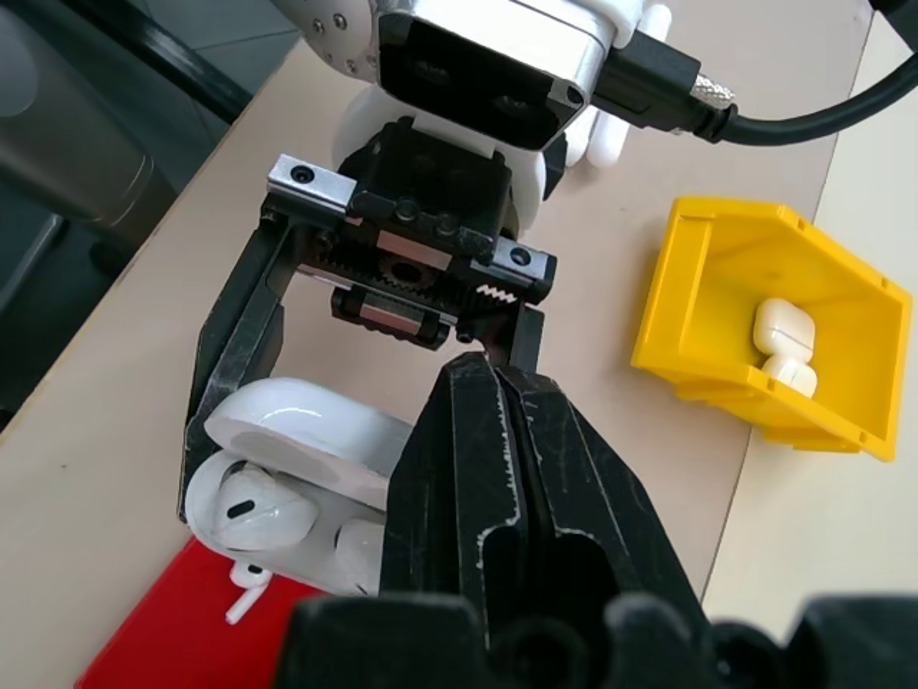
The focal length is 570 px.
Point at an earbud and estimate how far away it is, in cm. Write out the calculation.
Location: (260, 516)
Endpoints: (218, 492), (299, 541)
Apparent span = √((299 - 218)² + (541 - 492)²) = 95 px
Actual span ≈ 1.7 cm
Depth = focal length · actual span / apparent span = 570 · 1.7 / 95 = 10.2 cm
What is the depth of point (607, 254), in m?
0.36
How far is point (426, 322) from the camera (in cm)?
16.4
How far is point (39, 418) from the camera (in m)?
0.24
